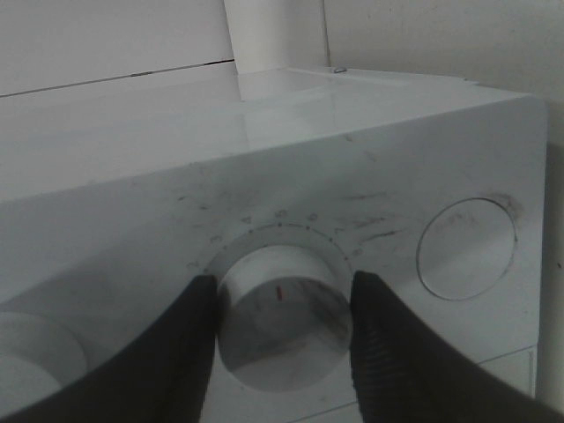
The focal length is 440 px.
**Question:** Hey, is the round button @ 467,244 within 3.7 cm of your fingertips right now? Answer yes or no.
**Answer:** No

